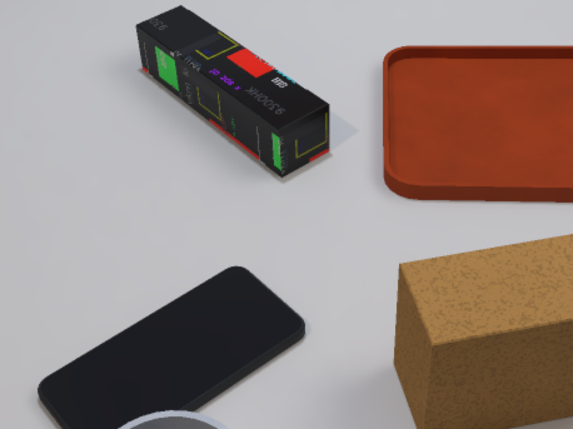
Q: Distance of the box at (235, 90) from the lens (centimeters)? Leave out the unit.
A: 67.7
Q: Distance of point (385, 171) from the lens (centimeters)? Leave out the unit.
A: 65.6
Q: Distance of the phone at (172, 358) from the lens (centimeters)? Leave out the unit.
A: 54.9
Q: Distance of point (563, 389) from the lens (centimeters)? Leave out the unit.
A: 50.2
